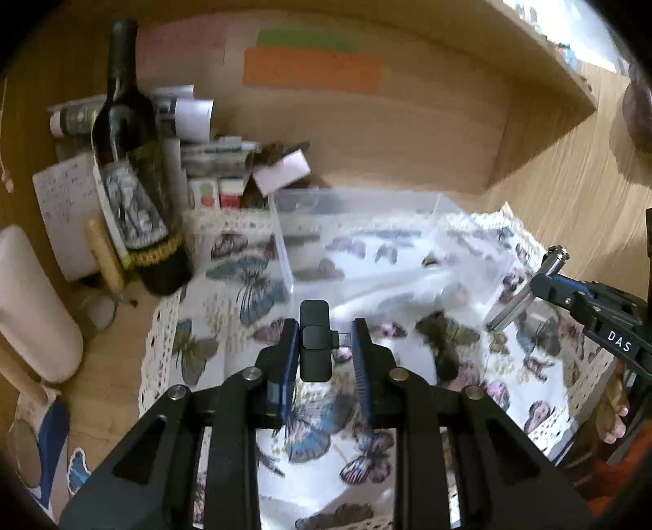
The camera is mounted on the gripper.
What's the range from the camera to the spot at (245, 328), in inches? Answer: 8.6 inches or so.
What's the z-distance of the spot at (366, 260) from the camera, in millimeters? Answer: Roughly 320 millimeters.
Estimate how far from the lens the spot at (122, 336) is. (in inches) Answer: It's roughly 7.5 inches from the lens.
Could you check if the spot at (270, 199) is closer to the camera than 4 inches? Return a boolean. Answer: false
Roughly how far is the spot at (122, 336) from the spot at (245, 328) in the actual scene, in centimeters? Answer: Approximately 14.4 centimeters.
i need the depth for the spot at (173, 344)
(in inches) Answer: About 7.6 inches from the camera.
